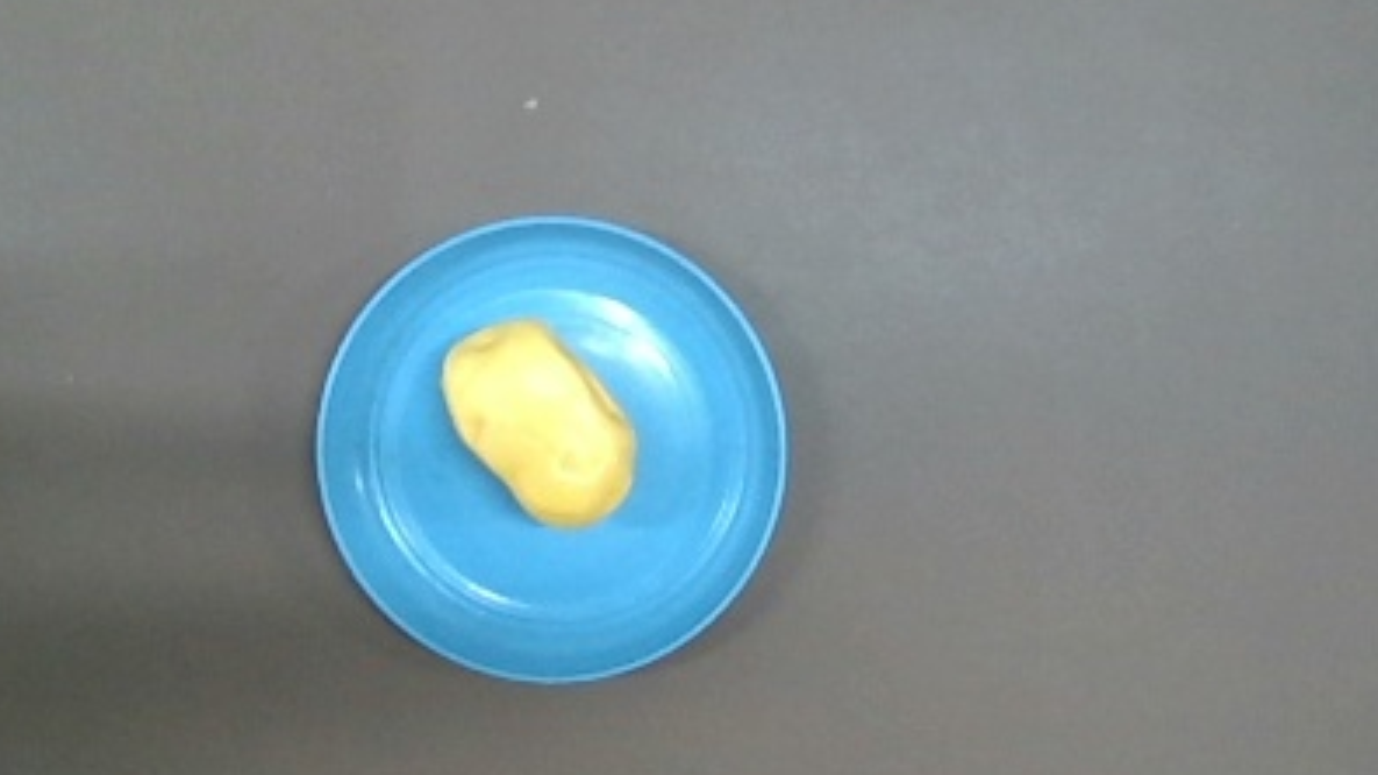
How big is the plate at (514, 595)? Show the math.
Actual size ≈ 19.7 cm
Edge pixels: (319, 450), (786, 450)
Apparent size = 786 − 319 = 467 px
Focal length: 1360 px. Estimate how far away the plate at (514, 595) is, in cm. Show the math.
Distance = focal length × actual size ÷ apparent size = 1360 × 19.7 ÷ 467 = 57.4 cm
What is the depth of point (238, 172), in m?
0.57
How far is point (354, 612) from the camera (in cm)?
59.1
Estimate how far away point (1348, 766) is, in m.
0.62
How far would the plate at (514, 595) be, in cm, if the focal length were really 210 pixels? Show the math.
Distance = focal length × actual size ÷ apparent size = 210 × 19.7 ÷ 467 = 8.9 cm
